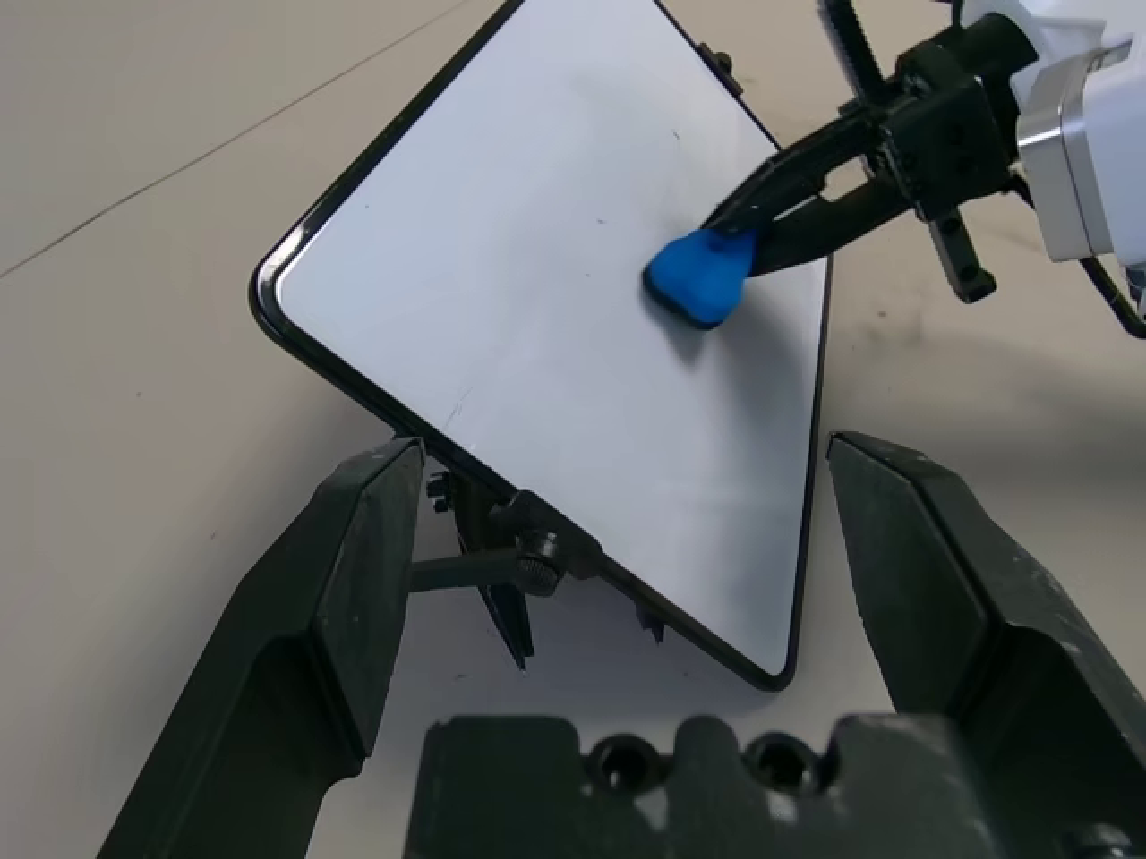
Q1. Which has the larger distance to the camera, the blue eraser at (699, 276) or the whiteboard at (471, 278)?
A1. The blue eraser, I'd say.

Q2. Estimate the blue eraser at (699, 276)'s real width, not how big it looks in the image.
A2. 3.3 cm

